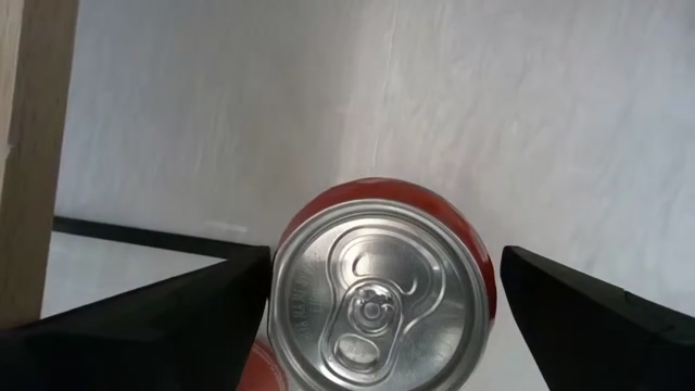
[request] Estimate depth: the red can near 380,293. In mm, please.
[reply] ~89 millimeters
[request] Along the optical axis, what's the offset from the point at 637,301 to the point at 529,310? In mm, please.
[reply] ~21 millimeters
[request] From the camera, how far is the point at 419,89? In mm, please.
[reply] ~203 millimeters
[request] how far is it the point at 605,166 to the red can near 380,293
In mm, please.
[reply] ~168 millimeters
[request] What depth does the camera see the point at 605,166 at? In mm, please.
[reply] ~188 millimeters
